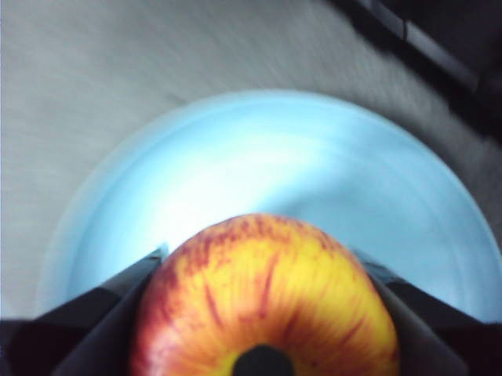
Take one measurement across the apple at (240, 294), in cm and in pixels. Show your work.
Real size ≈ 5.6 cm
Opposite edges: (143, 294), (378, 294)
Apparent size = 378 − 143 = 235 px
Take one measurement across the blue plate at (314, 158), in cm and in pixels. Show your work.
Real size ≈ 19.7 cm
Opposite edges: (75, 198), (477, 208)
Apparent size = √((477 − 75)² + (208 − 198)²) = 402 px
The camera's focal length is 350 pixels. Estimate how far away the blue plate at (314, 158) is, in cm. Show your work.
Distance = focal length × real size / apparent size = 350 × 19.7 / 402 = 17.2 cm
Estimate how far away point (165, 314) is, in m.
0.077
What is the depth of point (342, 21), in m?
0.188
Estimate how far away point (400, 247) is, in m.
0.167
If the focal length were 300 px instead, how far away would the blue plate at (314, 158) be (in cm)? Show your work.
Distance = focal length × real size / apparent size = 300 × 19.7 / 402 = 14.7 cm
